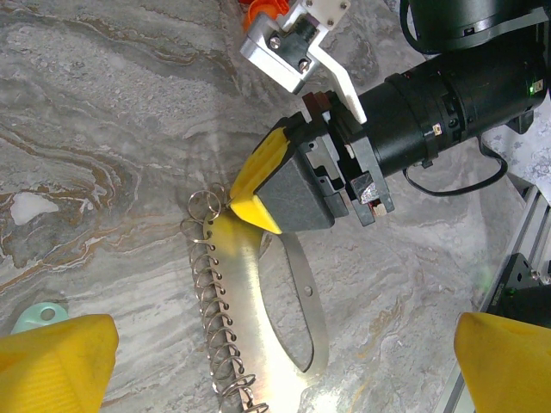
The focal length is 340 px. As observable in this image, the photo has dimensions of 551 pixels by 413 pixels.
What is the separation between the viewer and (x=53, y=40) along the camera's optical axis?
23.1cm

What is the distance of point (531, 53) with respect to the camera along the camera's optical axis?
0.184m

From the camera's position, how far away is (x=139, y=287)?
200 mm

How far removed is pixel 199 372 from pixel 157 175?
13.0 centimetres

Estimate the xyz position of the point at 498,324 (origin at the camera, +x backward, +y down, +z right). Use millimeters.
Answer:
(-79, 28, 52)

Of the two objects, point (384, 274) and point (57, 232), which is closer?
point (57, 232)

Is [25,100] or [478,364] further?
[25,100]

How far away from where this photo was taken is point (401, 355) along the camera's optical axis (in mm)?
285

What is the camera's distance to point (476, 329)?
8.4 centimetres

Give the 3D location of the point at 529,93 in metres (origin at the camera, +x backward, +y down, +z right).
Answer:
(-0.190, -0.065, 0.142)

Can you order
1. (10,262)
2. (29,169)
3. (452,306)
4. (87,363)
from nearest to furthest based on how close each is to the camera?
(87,363)
(10,262)
(29,169)
(452,306)

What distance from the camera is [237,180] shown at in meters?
0.248

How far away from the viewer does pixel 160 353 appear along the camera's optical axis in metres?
0.193

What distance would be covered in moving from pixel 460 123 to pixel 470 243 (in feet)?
0.867

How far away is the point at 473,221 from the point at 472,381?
0.398 m

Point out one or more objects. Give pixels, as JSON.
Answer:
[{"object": "keyring", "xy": [258, 318]}]

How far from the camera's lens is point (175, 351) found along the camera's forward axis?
198 millimetres

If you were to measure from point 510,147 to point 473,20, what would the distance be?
53.4 cm
